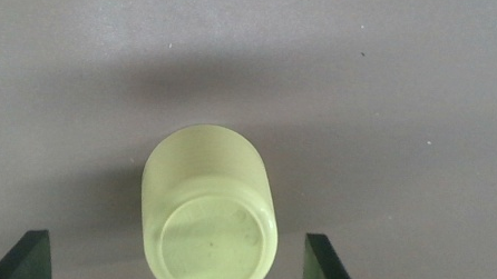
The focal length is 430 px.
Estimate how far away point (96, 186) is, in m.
0.259
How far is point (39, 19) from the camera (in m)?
0.251
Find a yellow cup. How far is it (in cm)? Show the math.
Pixel: (208, 208)
Edge pixels: (143, 218), (273, 210)
Size in pixels = √((273 − 143)² + (218 − 210)²) = 130 px
True size ≈ 5.6 cm
Distance from the camera = focal length × true size ÷ size in pixels = 430 × 5.6 ÷ 130 = 18.5 cm
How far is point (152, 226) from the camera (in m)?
0.181
